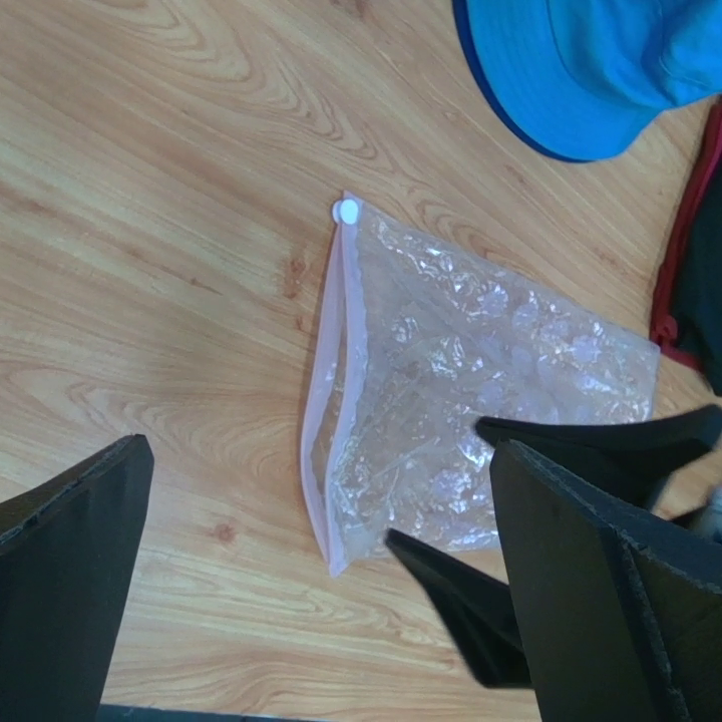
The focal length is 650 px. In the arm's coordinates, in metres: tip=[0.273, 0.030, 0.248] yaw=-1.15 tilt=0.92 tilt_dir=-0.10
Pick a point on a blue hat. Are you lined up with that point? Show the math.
Blue hat: at (584, 63)
Going straight down, the gripper lands at: (78, 358)
Offset right in the picture ~ 0.344 m
Offset up in the picture ~ 0.202 m
Picture right, in the arm's axes = (cos(yaw), sin(yaw)) = (cos(-1.15), sin(-1.15)) = (0.408, -0.913)
Picture up, in the arm's axes = (-sin(yaw), cos(yaw)) = (0.913, 0.408)
Move = offset right * picture right + offset up * picture up = 0.344 * (0.408, -0.913) + 0.202 * (0.913, 0.408) = (0.325, -0.232) m
Target = tip + move = (0.273, 0.030) + (0.325, -0.232) = (0.598, -0.202) m
Distance to move = sqrt(0.325**2 + (-0.232)**2) = 0.399 m
Lined up (within 0.02 m)? 0.399 >= 0.02, so no
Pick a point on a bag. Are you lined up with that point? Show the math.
Bag: at (455, 344)
Going straight down, the gripper lands at: (78, 358)
Offset right in the picture ~ 0.279 m
Offset up in the picture ~ -0.003 m
Picture right, in the arm's axes = (cos(yaw), sin(yaw)) = (cos(-1.15), sin(-1.15)) = (0.408, -0.913)
Picture up, in the arm's axes = (-sin(yaw), cos(yaw)) = (0.913, 0.408)
Move = offset right * picture right + offset up * picture up = 0.279 * (0.408, -0.913) + (-0.003) * (0.913, 0.408) = (0.111, -0.256) m
Target = tip + move = (0.273, 0.030) + (0.111, -0.256) = (0.384, -0.226) m
Distance to move = sqrt(0.111**2 + (-0.256)**2) = 0.279 m
Lined up (within 0.02 m)? 0.279 >= 0.02, so no
